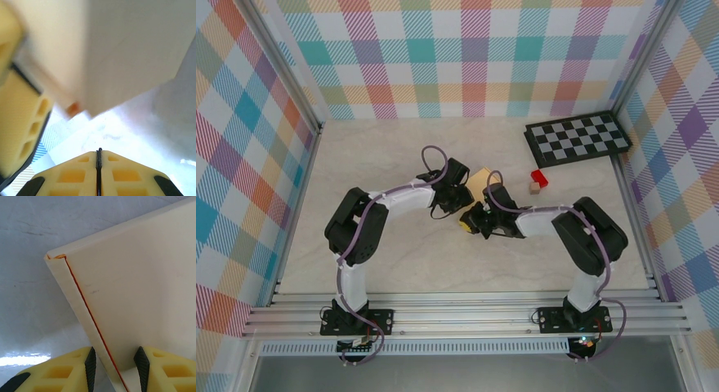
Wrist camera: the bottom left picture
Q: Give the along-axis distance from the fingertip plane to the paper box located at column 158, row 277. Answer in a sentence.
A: In the pointing direction, the distance still to close between the jaws and the paper box located at column 158, row 277 is 1.0 cm.
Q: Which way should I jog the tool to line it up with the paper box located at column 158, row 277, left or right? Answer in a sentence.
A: Horizontally, the paper box located at column 158, row 277 is offset from the gripper to the right.
